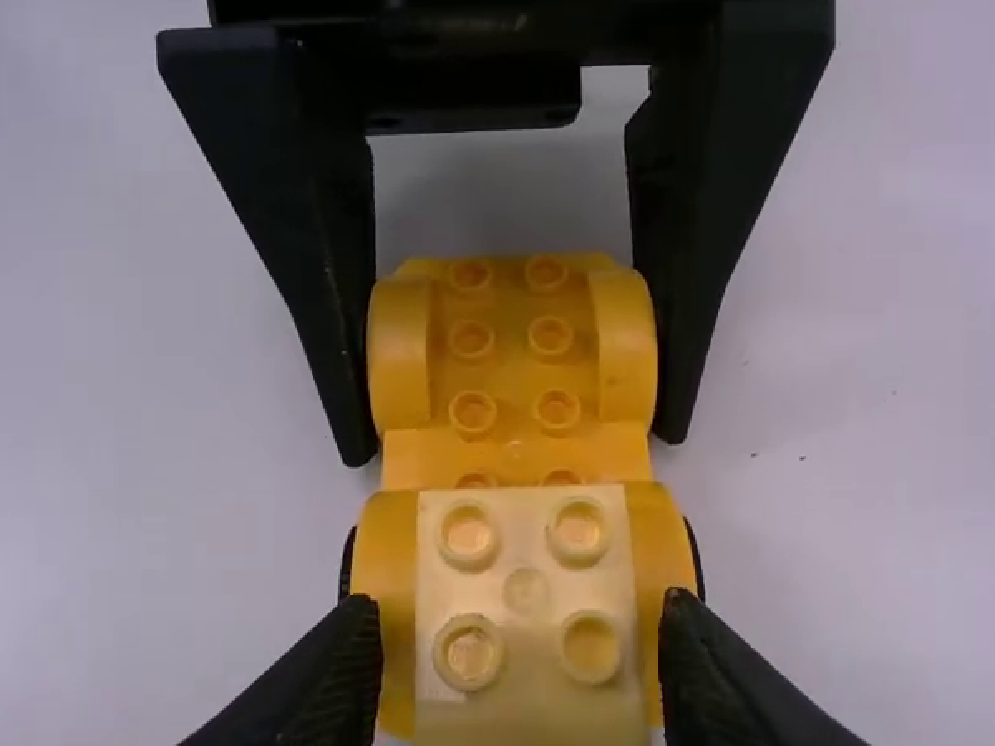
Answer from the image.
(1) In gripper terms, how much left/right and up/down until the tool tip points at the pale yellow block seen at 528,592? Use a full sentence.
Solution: Relative to where the gripper currently aims, the pale yellow block seen at 528,592 lies 0.1 inches right and 0.2 inches up.
